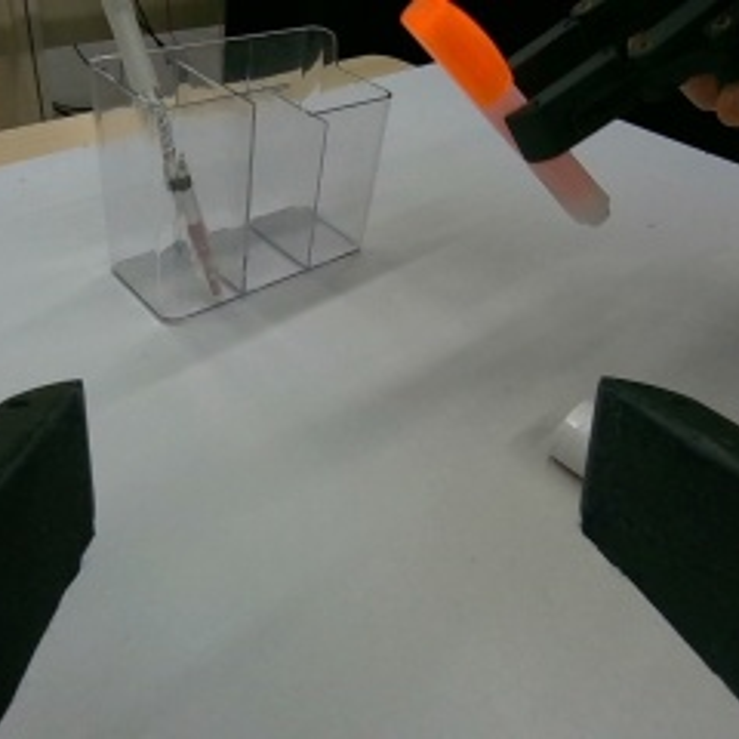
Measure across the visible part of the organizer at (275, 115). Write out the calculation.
Actual span ≈ 13.2 cm
Edge pixels: (101, 192), (376, 154)
Span in pixels = √((376 - 101)² + (192 - 154)²) = 278 px
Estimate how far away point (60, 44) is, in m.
1.662
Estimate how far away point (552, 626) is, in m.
0.214
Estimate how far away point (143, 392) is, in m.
0.278
